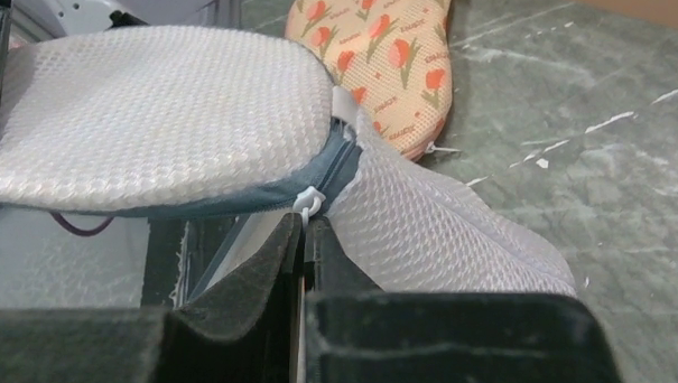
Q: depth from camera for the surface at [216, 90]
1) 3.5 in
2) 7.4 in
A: 2
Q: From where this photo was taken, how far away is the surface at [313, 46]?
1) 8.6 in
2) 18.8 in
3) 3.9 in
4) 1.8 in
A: 2
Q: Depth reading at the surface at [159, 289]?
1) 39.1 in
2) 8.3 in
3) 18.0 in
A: 3
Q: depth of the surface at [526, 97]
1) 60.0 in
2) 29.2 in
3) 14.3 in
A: 3
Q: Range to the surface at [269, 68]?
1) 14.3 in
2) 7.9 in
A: 2
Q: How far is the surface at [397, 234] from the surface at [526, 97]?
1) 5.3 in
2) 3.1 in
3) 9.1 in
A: 3
